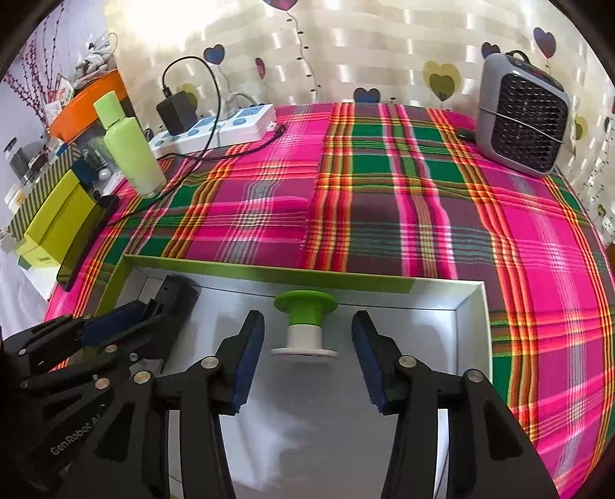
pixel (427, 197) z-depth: 17 centimeters
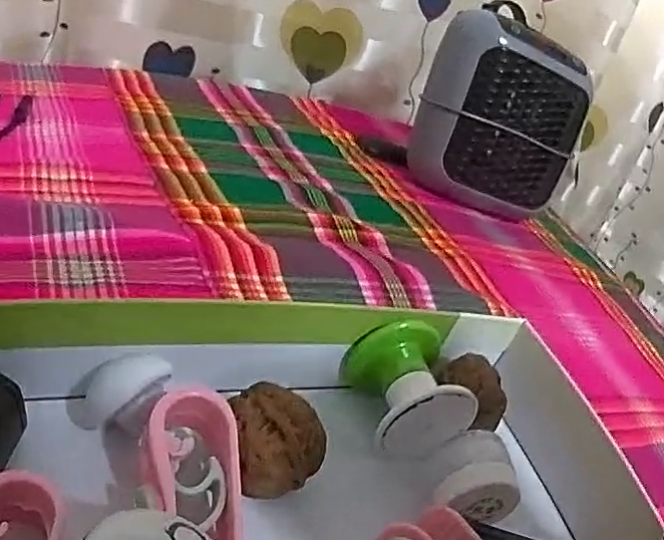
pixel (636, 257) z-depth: 88 centimeters
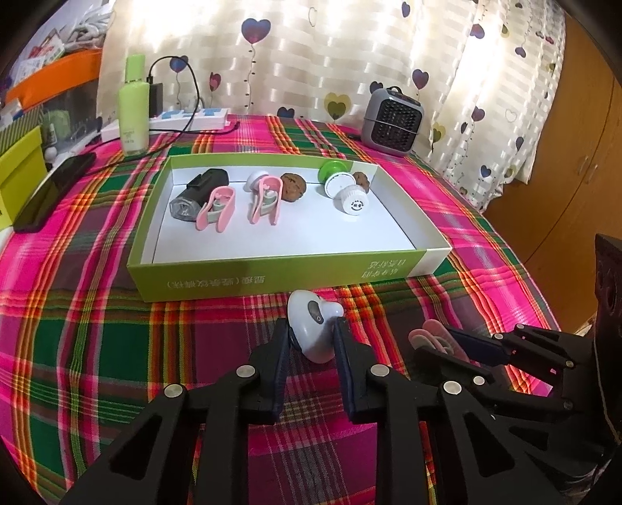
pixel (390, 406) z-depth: 6 centimeters
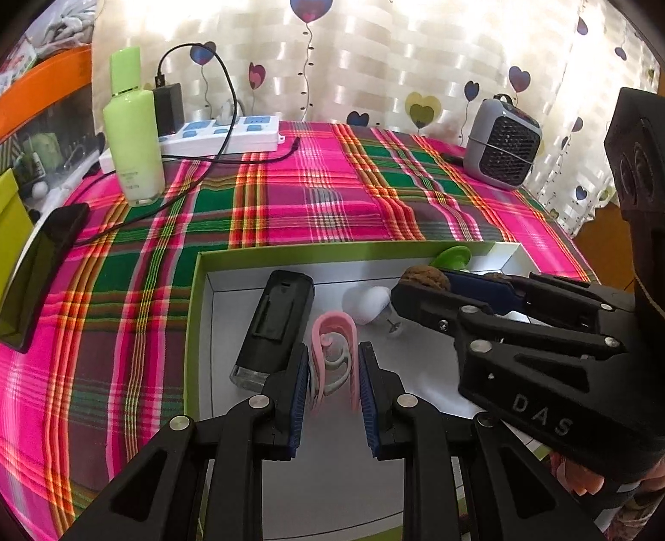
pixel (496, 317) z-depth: 8 centimeters
